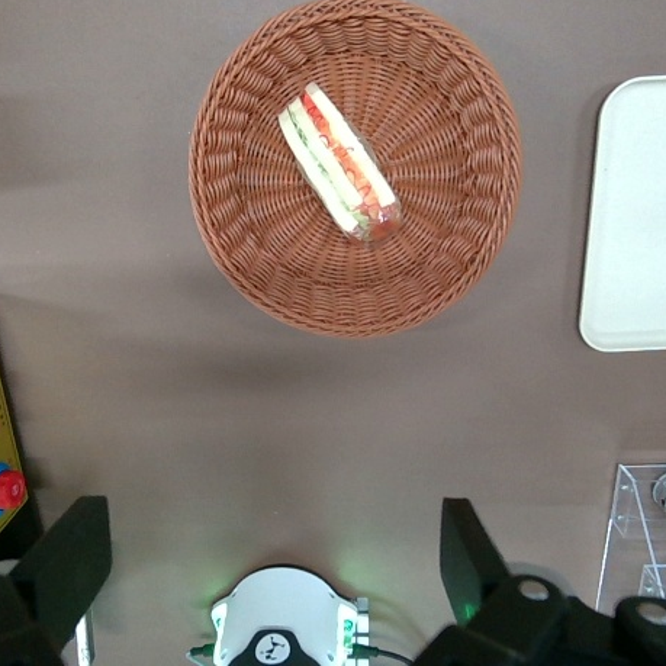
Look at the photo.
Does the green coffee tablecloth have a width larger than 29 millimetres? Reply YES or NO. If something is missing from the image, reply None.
None
Locate a red button and estimate the distance from the camera (millimetres). If something is missing from the image, reply None.
x=9, y=491, 603 millimetres
Point to the basket. If something is missing from the image, reply None.
x=434, y=253
I need the width of the sandwich. Give it in millimetres. Leave out the unit. If something is missing from the image, reply None.
52
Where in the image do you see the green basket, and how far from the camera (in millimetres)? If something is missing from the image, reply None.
None
